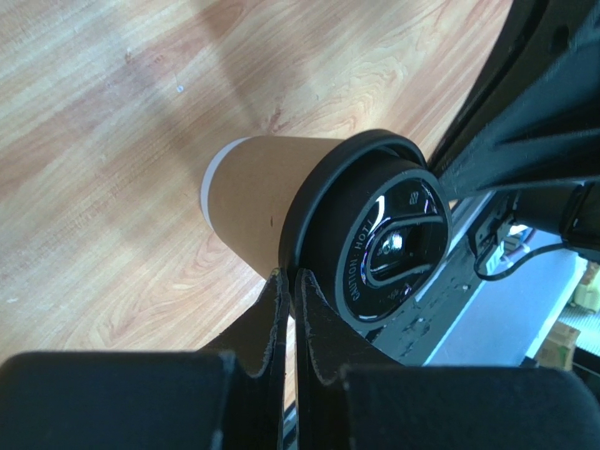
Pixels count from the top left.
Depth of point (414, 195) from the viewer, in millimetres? 156 millimetres
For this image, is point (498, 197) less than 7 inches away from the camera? Nope
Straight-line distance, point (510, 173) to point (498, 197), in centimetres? 31.8 centimetres
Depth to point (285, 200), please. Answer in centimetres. 15.3 centimetres
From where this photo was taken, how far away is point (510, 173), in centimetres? 17.1 centimetres
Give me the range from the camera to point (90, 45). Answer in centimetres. 16.2 centimetres
